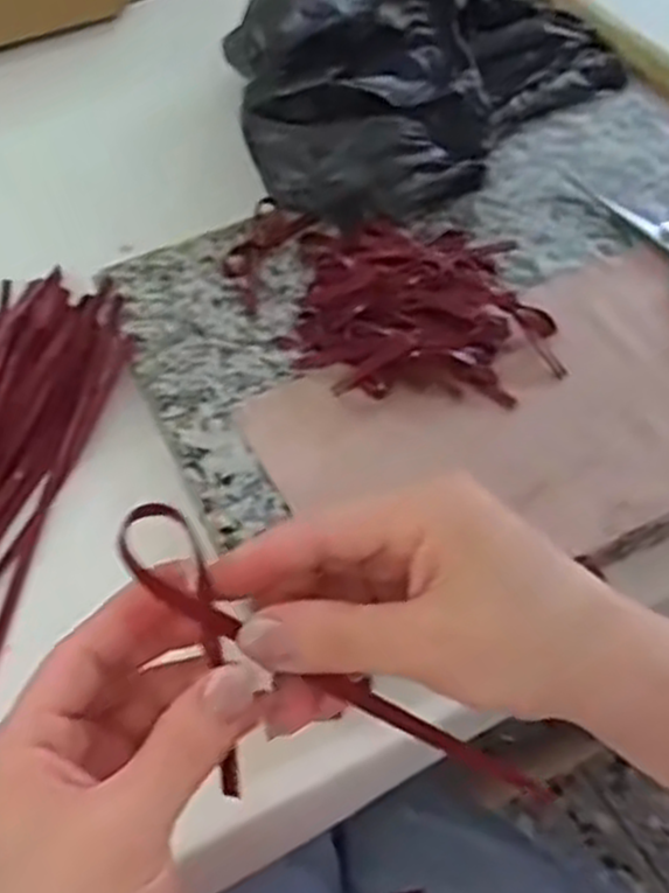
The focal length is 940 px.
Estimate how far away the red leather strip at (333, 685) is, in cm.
29.9
